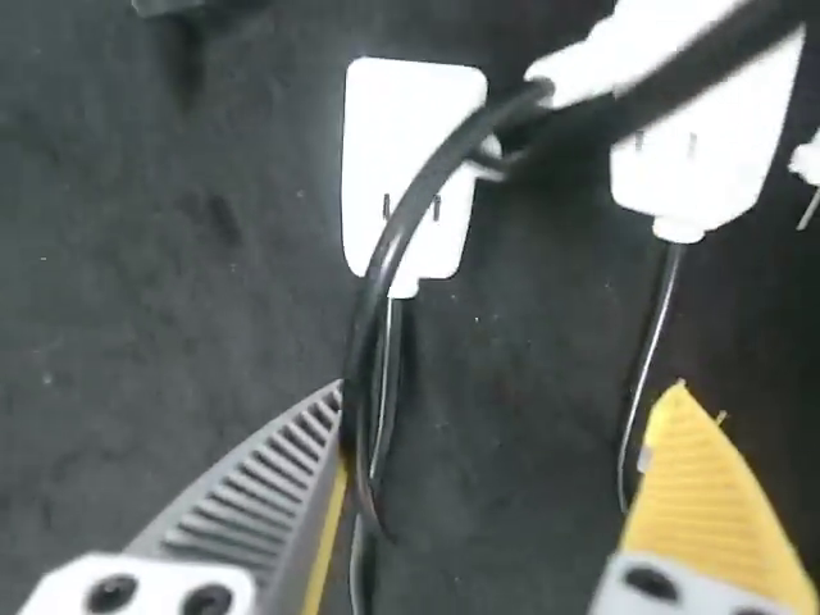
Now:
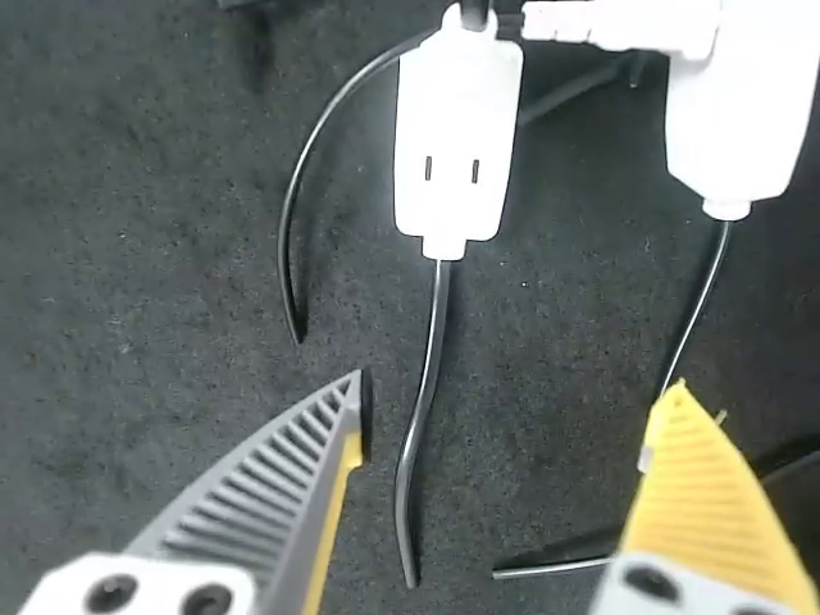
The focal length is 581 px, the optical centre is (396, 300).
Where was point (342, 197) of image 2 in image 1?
[282, 224]
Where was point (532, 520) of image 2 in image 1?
[485, 561]
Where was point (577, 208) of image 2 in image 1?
[532, 241]
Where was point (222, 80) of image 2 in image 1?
[147, 94]
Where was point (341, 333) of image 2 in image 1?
[282, 367]
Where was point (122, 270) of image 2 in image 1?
[43, 297]
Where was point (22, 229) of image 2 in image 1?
out of view
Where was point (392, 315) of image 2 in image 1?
[337, 349]
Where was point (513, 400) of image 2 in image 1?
[465, 439]
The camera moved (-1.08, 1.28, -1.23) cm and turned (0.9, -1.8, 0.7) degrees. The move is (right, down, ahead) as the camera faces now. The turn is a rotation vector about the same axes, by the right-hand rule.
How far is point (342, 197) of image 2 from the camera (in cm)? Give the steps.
Same point in image 1: (282, 224)
Lens distortion: small
With the camera's turn undone = (282, 224) rotated by (-0.9, 1.8, -0.7) degrees = (300, 235)
Parallax in x = 300 − 342 = -42 px
Pixels from centre = 300 − 396 = -96 px
Depth = (focal length × move right − pixels from centre × move ahead) / parallax = (581 × (-1.08) − (-96) × (-1.23)) / (-42) = (-627.48 − 118.08) / (-42) = -745.56 / (-42) = 17.8 cm
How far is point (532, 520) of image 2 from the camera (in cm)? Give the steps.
Same point in image 1: (485, 561)
Lens distortion: small
With the camera's turn undone = (485, 561) rotated by (-0.9, 1.8, -0.7) degrees = (508, 572)
Parallax in y = 572 − 520 = 52 px
Pixels from centre = 572 − 300 = 272 px
Depth = (focal length × move down − pixels from centre × move ahead) / parallax = (581 × 1.28 − 272 × (-1.23)) / 52 = (743.68 − (-334.56)) / 52 = 1078.24 / 52 = 20.7 cm
